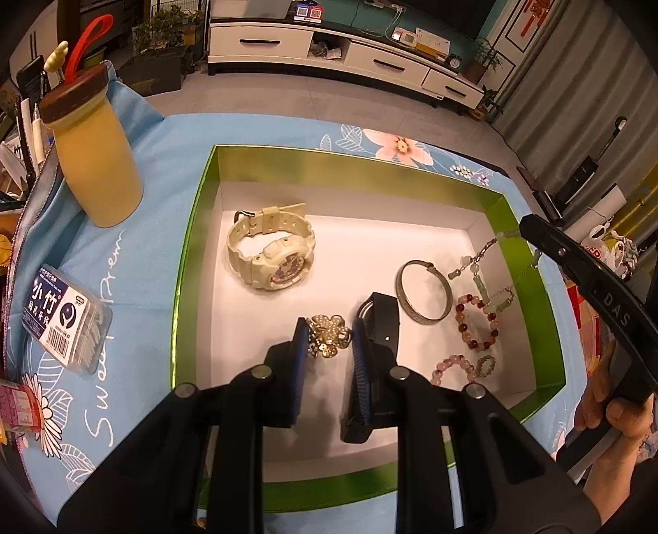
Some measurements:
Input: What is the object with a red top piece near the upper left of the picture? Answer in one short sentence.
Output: It is a yellowish jar with a brown lid.
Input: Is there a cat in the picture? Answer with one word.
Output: No
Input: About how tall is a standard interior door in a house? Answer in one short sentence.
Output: A standard interior door is about two metres tall.
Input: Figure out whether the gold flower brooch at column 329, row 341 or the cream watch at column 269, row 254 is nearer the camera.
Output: the gold flower brooch
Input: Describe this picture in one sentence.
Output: A black gripper reaches over an open box of watches and jewellery on a cloth-covered table, with a living room in the background.
